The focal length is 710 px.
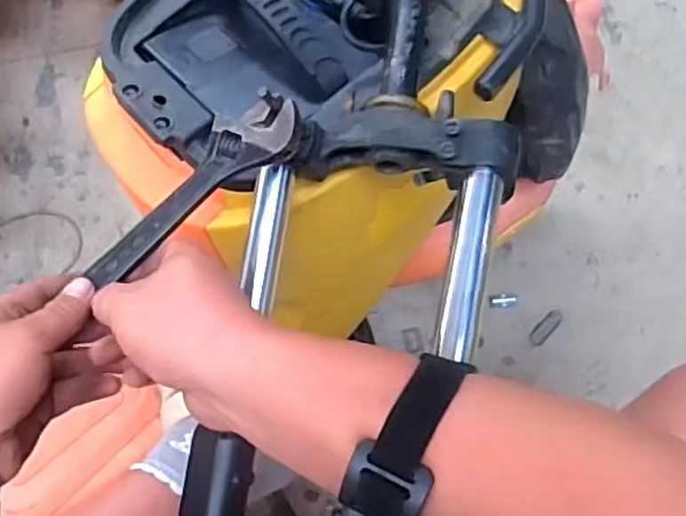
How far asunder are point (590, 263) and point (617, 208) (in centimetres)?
12.6

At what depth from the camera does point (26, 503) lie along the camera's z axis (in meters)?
0.744

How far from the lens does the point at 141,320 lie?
355mm

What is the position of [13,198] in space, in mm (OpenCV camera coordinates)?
(-591, -106, 1266)

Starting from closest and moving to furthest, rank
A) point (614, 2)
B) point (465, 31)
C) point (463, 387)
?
point (463, 387)
point (465, 31)
point (614, 2)

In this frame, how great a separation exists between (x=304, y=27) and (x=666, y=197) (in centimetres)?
89.1

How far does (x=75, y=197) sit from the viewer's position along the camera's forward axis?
127.4 centimetres

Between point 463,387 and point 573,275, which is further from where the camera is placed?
point 573,275

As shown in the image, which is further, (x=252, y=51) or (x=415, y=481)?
(x=252, y=51)

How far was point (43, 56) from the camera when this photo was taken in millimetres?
1403

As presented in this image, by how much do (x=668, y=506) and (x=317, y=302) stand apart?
0.433m

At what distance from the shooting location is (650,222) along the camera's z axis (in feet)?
3.941

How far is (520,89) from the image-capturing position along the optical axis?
27.17 inches

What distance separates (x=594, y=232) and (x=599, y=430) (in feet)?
3.168

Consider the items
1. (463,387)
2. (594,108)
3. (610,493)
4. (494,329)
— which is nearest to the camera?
(610,493)

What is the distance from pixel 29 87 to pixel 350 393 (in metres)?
1.295

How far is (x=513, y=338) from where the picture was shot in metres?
1.101

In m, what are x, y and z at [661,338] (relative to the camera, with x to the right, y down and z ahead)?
(0.499, 0.126, 1.105)

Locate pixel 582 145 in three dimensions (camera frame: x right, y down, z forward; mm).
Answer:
(440, -206, 1296)

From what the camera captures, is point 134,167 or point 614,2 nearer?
point 134,167

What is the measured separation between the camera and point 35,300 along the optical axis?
0.425 meters

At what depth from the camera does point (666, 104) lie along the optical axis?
1.320 m

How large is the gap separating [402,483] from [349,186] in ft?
0.981
